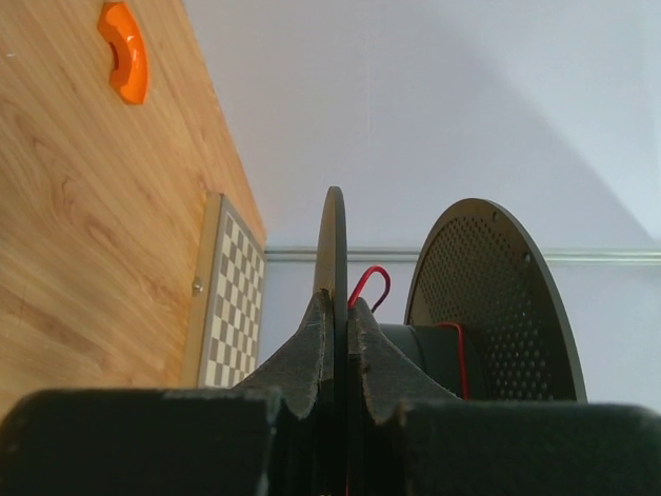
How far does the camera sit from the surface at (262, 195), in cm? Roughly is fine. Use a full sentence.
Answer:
The surface at (262, 195) is at a depth of 93cm.
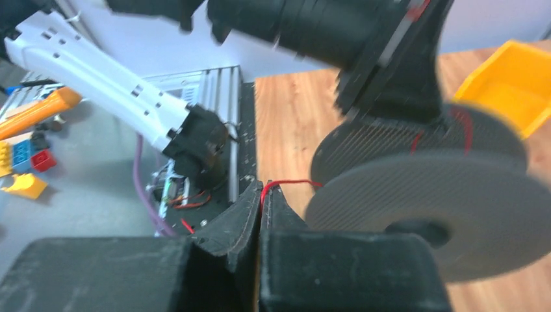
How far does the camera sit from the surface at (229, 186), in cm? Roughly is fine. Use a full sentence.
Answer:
The surface at (229, 186) is at a depth of 48cm.
